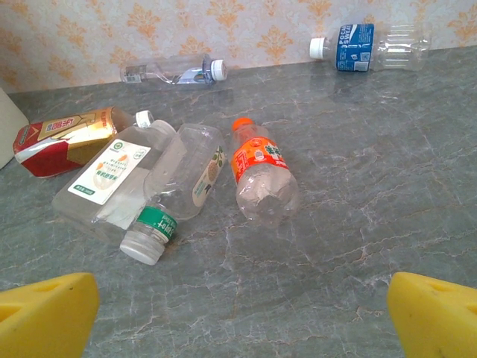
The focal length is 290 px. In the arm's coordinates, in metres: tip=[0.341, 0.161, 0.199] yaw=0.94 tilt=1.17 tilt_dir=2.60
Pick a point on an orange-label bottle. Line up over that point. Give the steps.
Orange-label bottle: pixel (258, 149)
Spot straight below the gripper: below the image
Gap right in the image ≈ -0.007 m
Gap up in the image ≈ 0.187 m
Image right, in the arm's axes = (cos(yaw), sin(yaw)) = (cos(0.94), sin(0.94)) = (0.590, 0.808)
Image up, in the arm's axes = (-sin(yaw), cos(yaw)) = (-0.808, 0.590)
Move = gap right · image right + gap up · image up = -0.007 · (0.590, 0.808) + 0.187 · (-0.808, 0.590) = (-0.155, 0.105) m
New position = tip + move = (0.341, 0.161) + (-0.155, 0.105) = (0.186, 0.266) m
Distance to move = √((-0.155)² + 0.105²) = 0.187 m
Lined up before moving (within 0.02 m)? 0.187 ≥ 0.02, so no
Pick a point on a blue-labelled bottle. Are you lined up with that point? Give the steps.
Blue-labelled bottle: pixel (361, 48)
Spot straight below the gripper: below the image
Gap right in the image ≈ 0.145 m
Gap up in the image ≈ 0.370 m
Image right, in the arm's axes = (cos(yaw), sin(yaw)) = (cos(0.94), sin(0.94)) = (0.590, 0.808)
Image up, in the arm's axes = (-sin(yaw), cos(yaw)) = (-0.808, 0.590)
Move = gap right · image right + gap up · image up = 0.145 · (0.590, 0.808) + 0.370 · (-0.808, 0.590) = (-0.213, 0.335) m
New position = tip + move = (0.341, 0.161) + (-0.213, 0.335) = (0.128, 0.496) m
Distance to move = √((-0.213)² + 0.335²) = 0.397 m
Lined up (within 0.02 m)? 0.397 ≥ 0.02, so no
